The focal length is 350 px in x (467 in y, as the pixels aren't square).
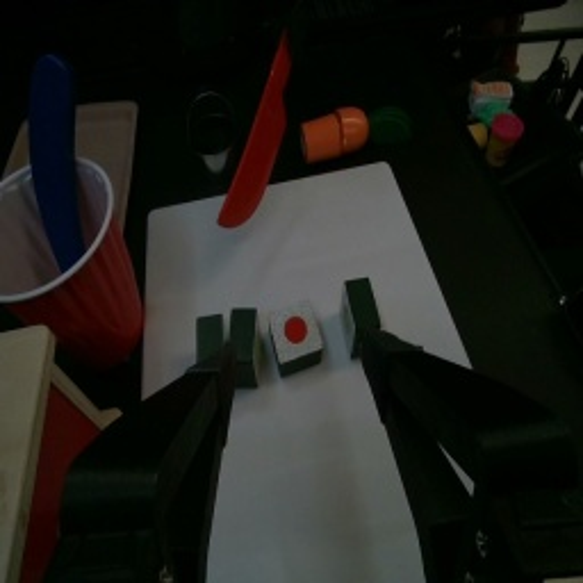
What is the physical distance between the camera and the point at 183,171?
36.8 centimetres

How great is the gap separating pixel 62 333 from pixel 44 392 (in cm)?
6.1

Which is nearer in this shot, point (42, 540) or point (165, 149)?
point (42, 540)

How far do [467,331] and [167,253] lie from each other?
0.263m

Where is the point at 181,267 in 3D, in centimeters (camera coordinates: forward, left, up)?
(31.4, 10.0, 2.0)

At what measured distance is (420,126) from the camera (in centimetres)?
38.6

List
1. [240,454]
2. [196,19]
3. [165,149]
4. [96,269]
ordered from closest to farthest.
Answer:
[96,269]
[240,454]
[165,149]
[196,19]

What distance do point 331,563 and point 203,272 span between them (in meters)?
0.199

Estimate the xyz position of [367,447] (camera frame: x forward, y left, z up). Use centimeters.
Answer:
(24.4, -5.3, -7.8)

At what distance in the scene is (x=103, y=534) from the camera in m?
0.068

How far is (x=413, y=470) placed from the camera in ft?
0.358

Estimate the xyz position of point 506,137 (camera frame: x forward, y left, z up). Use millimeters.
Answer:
(525, -324, 181)

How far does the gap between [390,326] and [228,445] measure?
142 millimetres

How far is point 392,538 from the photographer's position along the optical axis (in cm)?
22.0

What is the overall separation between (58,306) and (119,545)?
0.596ft

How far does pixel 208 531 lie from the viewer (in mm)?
104

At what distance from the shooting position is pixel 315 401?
0.259 metres

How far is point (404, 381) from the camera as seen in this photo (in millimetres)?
107

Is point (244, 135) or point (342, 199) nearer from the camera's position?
point (342, 199)

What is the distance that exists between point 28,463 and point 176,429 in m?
0.121

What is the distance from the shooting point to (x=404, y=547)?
0.218m

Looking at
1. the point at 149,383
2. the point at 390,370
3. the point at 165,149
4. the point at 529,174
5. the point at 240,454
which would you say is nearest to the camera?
the point at 390,370

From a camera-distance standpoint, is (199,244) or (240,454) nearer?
(240,454)
